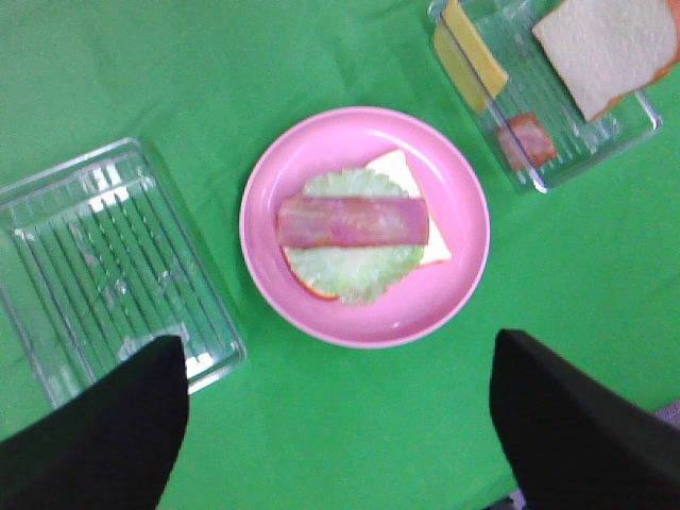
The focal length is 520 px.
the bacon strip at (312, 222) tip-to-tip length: 12.5 cm
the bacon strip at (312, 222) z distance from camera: 42.4 cm
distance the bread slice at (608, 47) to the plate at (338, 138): 24.1 cm
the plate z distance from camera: 46.1 cm
